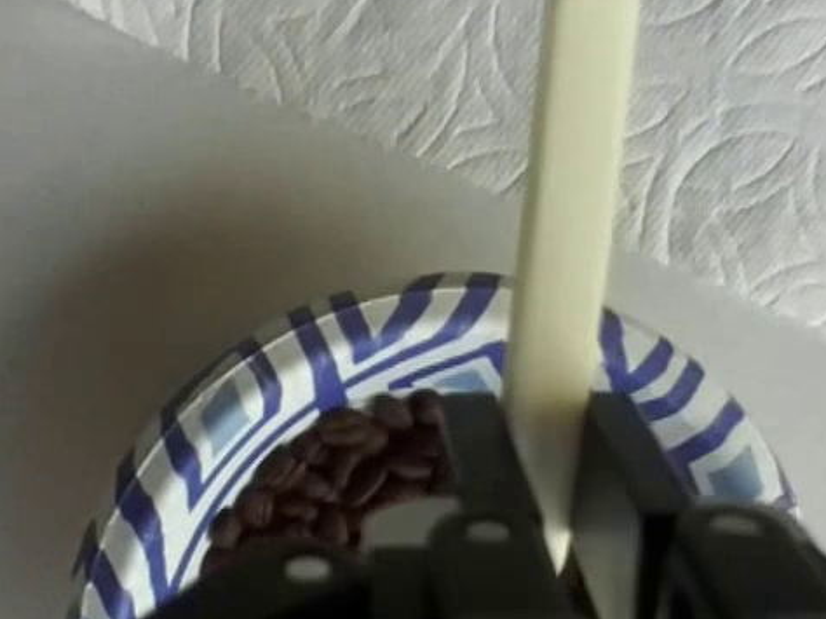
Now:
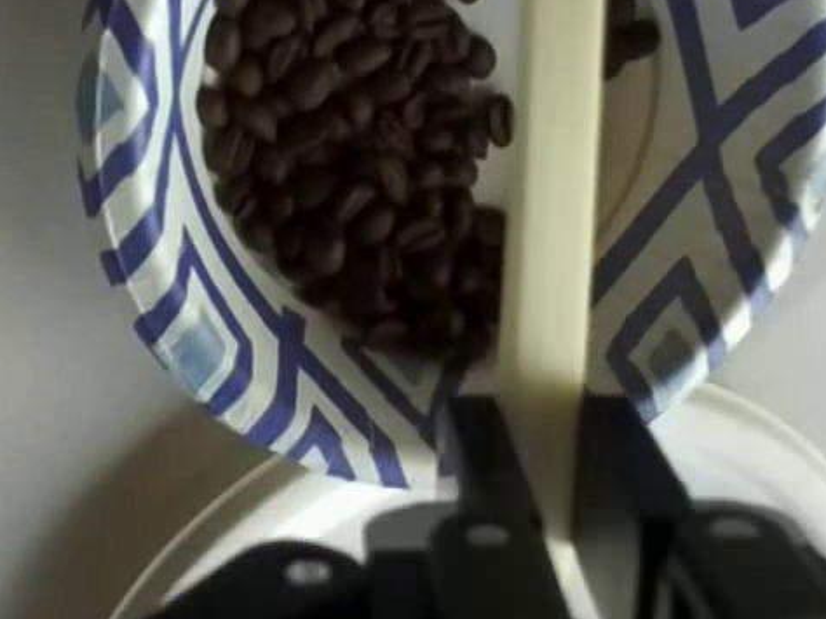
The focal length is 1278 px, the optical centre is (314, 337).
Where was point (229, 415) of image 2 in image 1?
out of view
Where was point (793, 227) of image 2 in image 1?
out of view
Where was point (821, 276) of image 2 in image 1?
out of view
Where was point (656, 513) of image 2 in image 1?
on the gripper
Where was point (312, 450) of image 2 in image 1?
out of view
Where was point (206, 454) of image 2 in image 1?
out of view
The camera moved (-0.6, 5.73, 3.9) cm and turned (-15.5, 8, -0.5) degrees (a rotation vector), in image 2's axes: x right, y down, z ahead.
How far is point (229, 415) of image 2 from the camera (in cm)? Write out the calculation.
Match in image 1: out of view, so can't triangulate
Depth by eye ≈ 24.1 cm
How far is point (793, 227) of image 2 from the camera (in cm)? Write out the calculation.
Match in image 1: out of view, so can't triangulate
Depth by eye ≈ 25.3 cm
